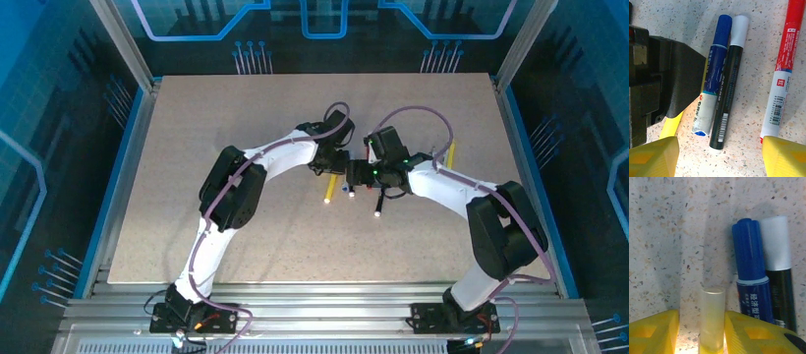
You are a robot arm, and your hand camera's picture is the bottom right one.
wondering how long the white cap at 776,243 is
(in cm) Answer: ~3.1 centimeters
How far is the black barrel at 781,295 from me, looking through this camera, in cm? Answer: ~8.5 centimeters
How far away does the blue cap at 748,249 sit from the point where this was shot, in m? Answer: ~0.079 meters
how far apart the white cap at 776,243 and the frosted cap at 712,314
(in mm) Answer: ~56 millimeters
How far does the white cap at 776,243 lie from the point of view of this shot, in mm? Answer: ~81 millimeters
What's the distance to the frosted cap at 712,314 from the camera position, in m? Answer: ~0.089 meters
